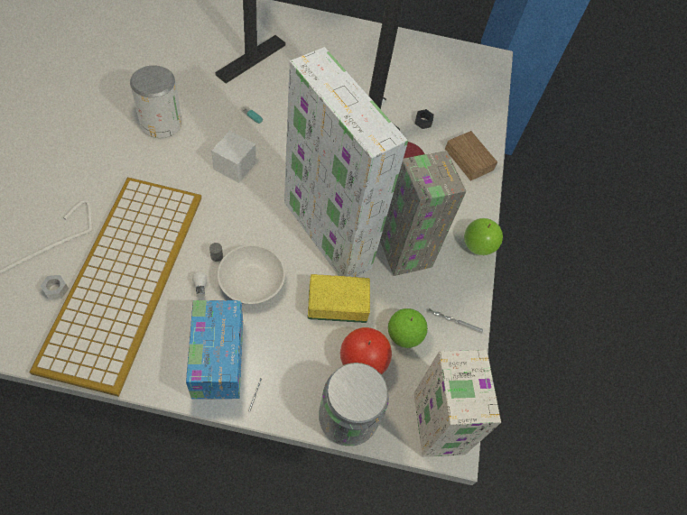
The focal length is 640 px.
Taking 2.3m as the threshold, is the surface at (362, 288) beyond it from the camera?
Answer:
No.
Taking 1m as the threshold, is the box @ (338, 161) beyond it from the camera?
Answer:
No.
Taking 0.48m as the threshold, is the bowl @ (251, 274) beyond it from the camera?
Answer:
Yes.
